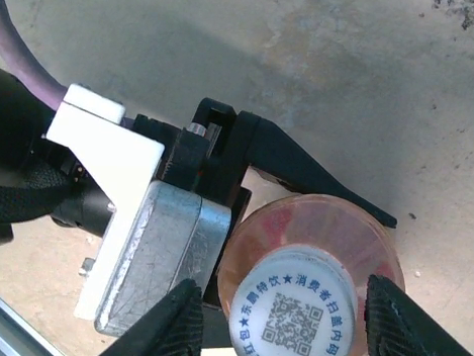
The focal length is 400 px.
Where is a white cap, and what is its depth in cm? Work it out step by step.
Pixel: (293, 312)
Endpoints: (229, 317), (355, 317)
Apparent span = 355 - 229 = 126 px
Real span ≈ 2.9 cm
Distance = focal length × real span / apparent span = 400 × 2.9 / 126 = 9.2 cm
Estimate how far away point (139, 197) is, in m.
0.11
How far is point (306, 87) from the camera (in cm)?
29.0
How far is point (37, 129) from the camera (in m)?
0.16
